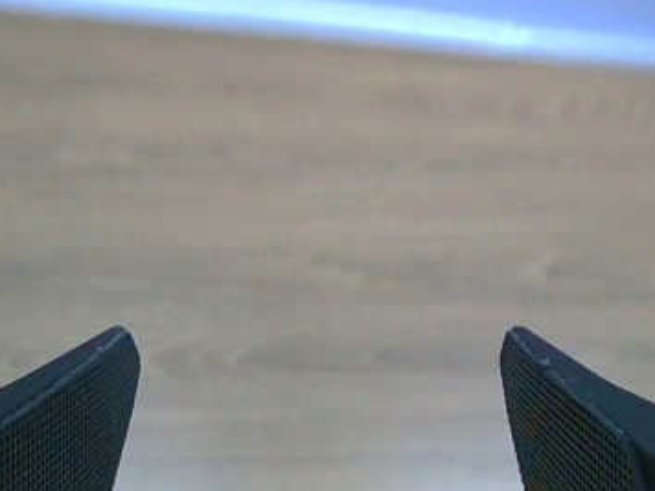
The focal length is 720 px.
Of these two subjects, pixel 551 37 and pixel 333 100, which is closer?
pixel 333 100

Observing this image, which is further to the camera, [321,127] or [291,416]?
[321,127]

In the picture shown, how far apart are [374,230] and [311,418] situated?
0.513 ft

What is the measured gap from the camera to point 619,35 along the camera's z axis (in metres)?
0.71

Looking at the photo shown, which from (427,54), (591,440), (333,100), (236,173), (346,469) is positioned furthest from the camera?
(427,54)

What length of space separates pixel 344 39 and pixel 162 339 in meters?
0.32

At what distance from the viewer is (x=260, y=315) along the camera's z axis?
1.657 feet

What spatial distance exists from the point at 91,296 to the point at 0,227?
8.4cm

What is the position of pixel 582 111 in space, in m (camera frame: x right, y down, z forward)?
(0.235, -0.124, 0.658)

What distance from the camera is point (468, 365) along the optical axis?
1.682ft

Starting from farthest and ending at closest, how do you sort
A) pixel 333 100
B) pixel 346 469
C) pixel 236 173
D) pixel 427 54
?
pixel 427 54 → pixel 333 100 → pixel 236 173 → pixel 346 469

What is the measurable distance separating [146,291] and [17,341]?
0.09 metres

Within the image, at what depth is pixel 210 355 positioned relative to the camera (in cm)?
48.6

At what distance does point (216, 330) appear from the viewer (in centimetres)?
49.5

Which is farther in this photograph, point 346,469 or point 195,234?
point 195,234

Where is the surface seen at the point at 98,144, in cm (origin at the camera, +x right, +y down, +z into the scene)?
(-17.4, -7.7, 55.3)

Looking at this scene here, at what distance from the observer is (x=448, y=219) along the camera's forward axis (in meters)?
0.57

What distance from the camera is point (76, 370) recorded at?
120mm

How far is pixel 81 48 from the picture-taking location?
0.59 metres

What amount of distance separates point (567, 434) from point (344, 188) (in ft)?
1.54

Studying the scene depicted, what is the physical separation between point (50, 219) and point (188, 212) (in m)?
0.10

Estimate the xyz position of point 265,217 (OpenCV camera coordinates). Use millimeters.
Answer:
(-46, -21, 545)

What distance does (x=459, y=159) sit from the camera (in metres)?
0.60
